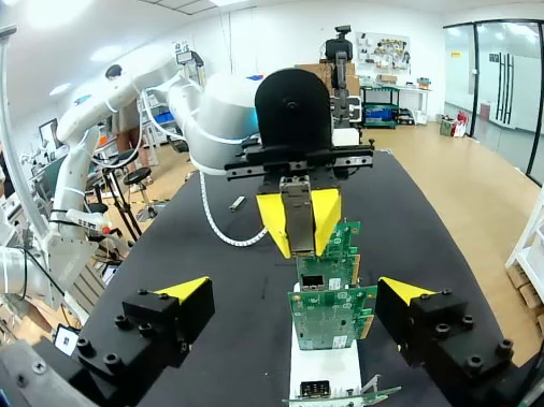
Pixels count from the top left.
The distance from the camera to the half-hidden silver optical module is 12.3 centimetres.
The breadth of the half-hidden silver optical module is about 1.6 centimetres.
